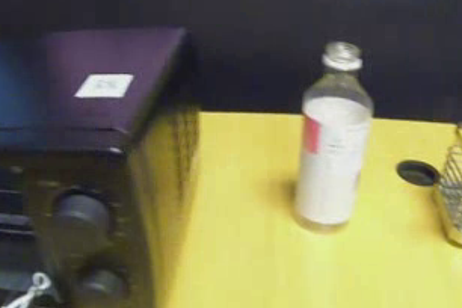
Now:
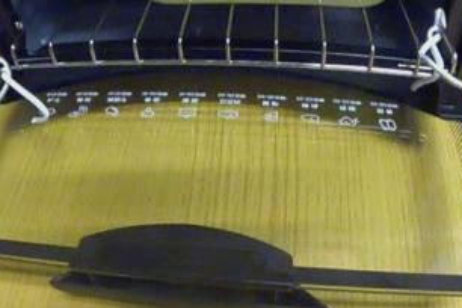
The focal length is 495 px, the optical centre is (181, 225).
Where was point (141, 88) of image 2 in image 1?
out of view
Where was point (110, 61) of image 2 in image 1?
out of view
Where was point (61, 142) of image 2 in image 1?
out of view
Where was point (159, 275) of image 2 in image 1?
out of view
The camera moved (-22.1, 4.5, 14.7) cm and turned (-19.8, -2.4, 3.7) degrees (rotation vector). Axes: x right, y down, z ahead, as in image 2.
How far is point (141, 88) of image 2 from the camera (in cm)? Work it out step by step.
Same point in image 1: out of view, so can't triangulate
Depth by eye ≈ 29.8 cm
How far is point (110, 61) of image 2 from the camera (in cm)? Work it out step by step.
Same point in image 1: out of view, so can't triangulate
Depth by eye ≈ 25.5 cm
